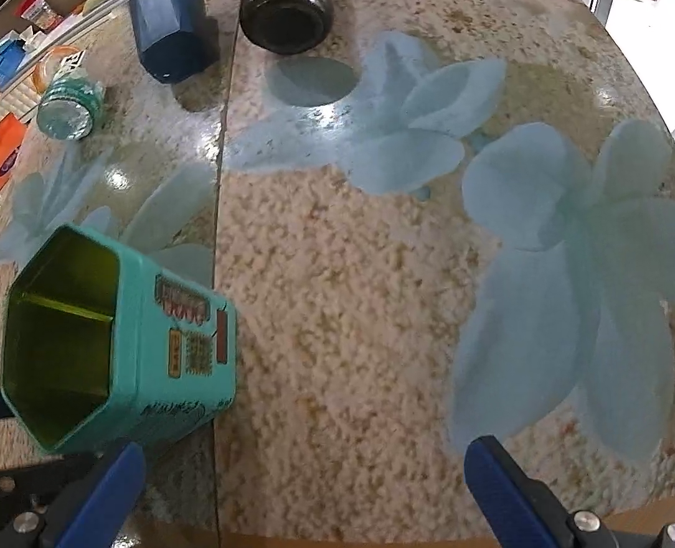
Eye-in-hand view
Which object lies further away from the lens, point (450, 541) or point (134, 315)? point (450, 541)
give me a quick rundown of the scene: A two-fingered gripper is over a speckled brown tabletop with big pale blue flower shapes on it. A teal hexagonal container lies on its side at the left, with its open end showing. A dark blue container, a dark round object and some clutter are along the far side and upper left.
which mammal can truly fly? the bat
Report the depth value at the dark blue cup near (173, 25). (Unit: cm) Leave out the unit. 22.8
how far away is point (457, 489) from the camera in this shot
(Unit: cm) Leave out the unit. 15.1
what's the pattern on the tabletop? Large pale blue flowers on a speckled brown background.
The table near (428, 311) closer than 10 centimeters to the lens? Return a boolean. False
